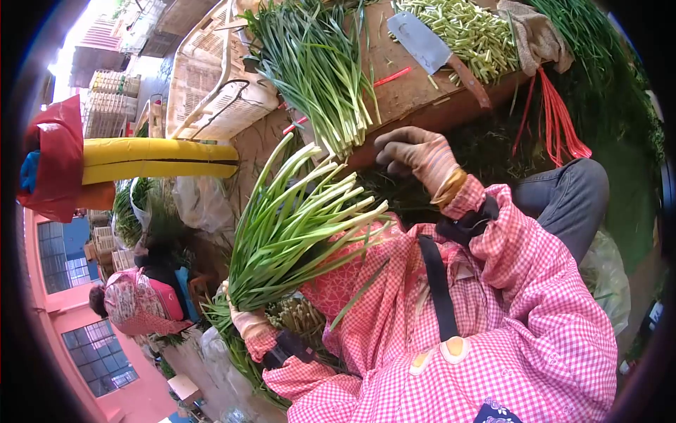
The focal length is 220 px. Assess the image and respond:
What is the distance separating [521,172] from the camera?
21.95 inches

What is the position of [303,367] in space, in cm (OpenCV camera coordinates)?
(-6.9, 26.0, 29.1)

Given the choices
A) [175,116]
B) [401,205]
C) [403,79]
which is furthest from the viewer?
[175,116]

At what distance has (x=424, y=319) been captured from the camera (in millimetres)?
279

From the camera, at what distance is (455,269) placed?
0.975 feet

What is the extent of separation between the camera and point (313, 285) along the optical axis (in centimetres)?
33.5

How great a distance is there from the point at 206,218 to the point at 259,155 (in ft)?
1.40

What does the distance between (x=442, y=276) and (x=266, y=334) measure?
12.21 inches

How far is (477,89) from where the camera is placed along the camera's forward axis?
29.3 cm

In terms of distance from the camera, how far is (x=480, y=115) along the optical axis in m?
0.49

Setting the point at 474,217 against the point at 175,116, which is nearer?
the point at 474,217

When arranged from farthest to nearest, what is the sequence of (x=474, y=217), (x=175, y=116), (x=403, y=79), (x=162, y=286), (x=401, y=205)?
1. (x=162, y=286)
2. (x=175, y=116)
3. (x=401, y=205)
4. (x=403, y=79)
5. (x=474, y=217)

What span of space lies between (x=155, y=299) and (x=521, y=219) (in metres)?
1.35

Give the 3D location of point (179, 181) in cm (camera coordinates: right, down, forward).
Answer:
(-82.3, -15.1, 83.9)

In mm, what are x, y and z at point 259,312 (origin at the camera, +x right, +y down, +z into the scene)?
(-162, 188, 355)

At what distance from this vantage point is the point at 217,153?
82.8 centimetres

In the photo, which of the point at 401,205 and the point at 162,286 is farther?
the point at 162,286

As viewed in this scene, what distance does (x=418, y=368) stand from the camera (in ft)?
0.60

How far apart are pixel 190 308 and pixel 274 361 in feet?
3.30

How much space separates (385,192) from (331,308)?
367 millimetres

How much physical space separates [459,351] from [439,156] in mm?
229

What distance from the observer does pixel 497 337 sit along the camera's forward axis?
0.566 feet

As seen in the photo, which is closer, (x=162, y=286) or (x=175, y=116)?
(x=175, y=116)
